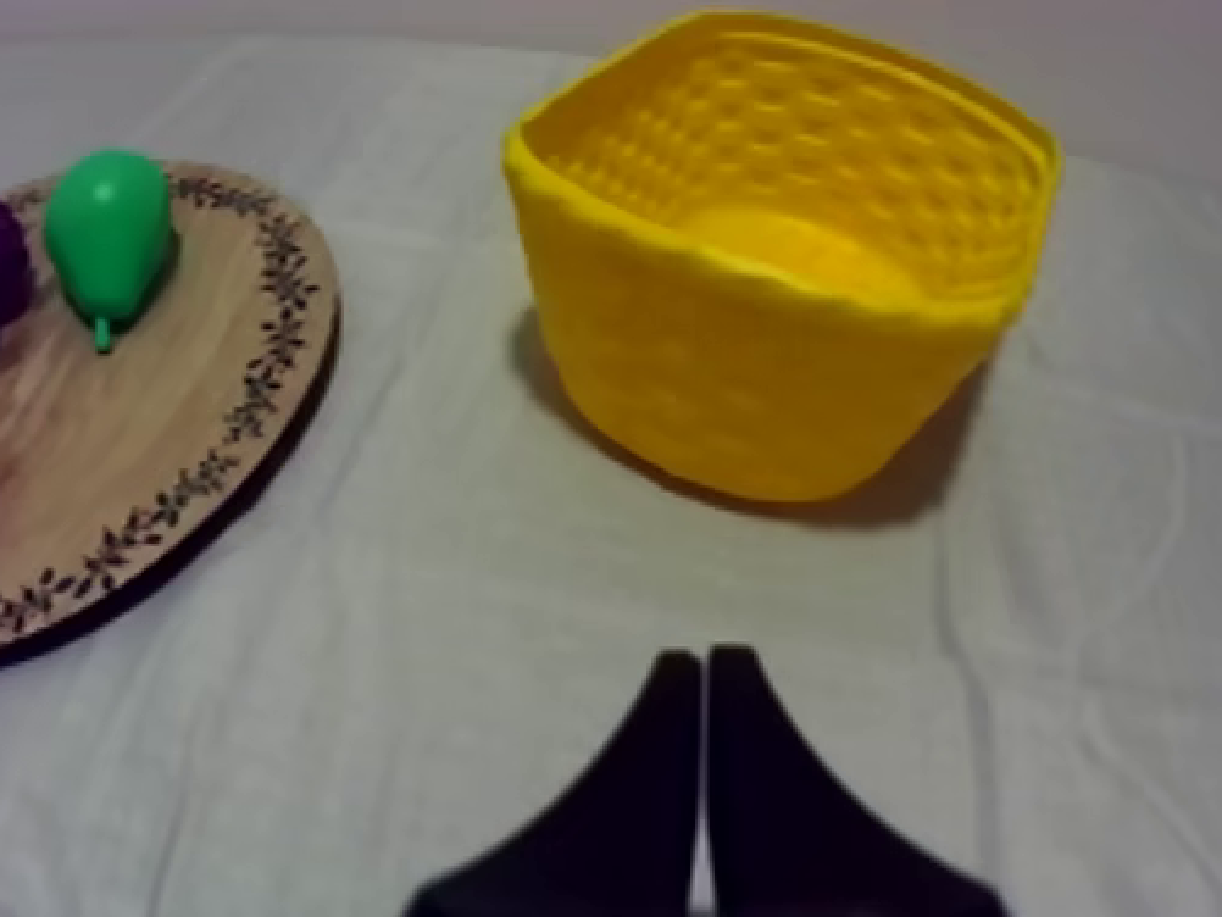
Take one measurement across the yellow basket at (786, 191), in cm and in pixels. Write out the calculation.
Physical size ~ 16.2 cm
Opposite edges: (505, 169), (998, 334)
Apparent size = sqrt((998 - 505)**2 + (334 - 169)**2) = 520 px
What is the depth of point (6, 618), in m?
0.24
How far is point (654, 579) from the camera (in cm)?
31.4
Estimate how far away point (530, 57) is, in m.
0.57
